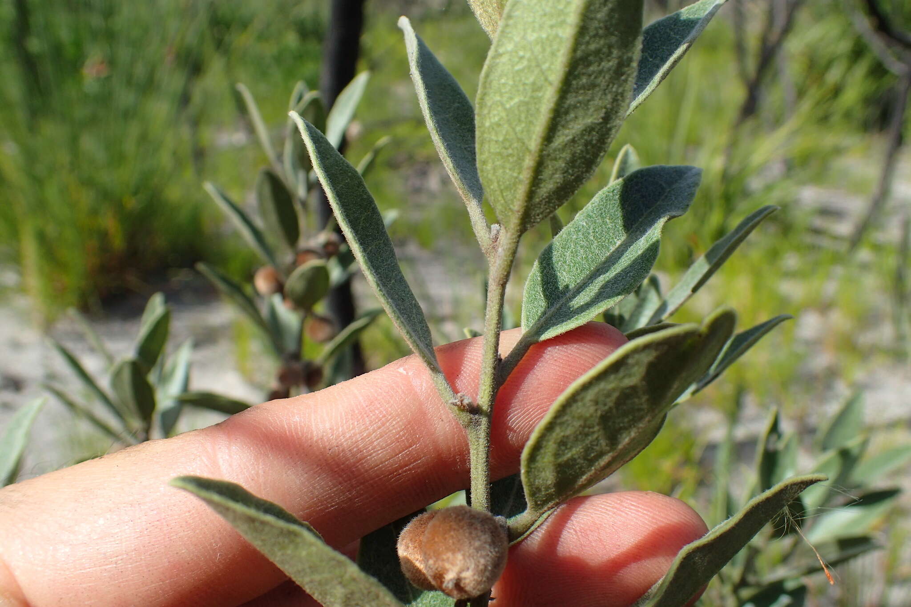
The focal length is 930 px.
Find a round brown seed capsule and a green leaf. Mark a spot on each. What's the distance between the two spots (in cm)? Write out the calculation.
Round brown seed capsule: at (465, 552), depth ≈ 11.2 cm
Green leaf: at (368, 241), depth ≈ 12.7 cm
Difference in the image plane ≈ 4.1 cm
Depth difference = 12.7 - 11.2 = 1.5 cm
Straight-line distance = √(difference in the image plane² + depth difference²) = √(4.1² + 1.5²) = 4.4 cm
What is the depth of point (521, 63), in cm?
10.4
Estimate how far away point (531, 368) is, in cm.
16.1
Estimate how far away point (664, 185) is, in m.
0.133
